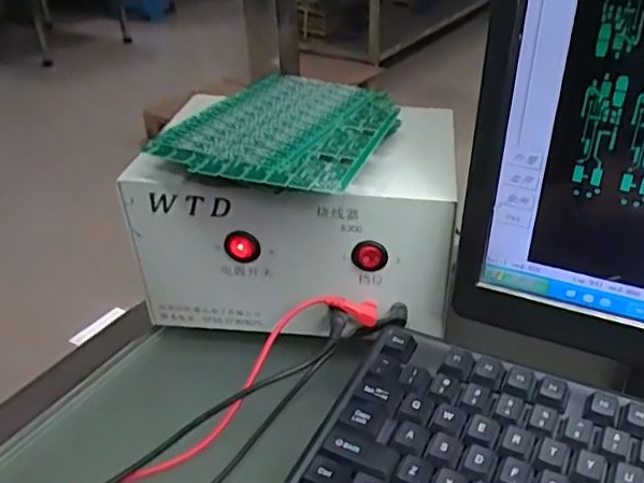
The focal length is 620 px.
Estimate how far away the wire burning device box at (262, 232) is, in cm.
42.1
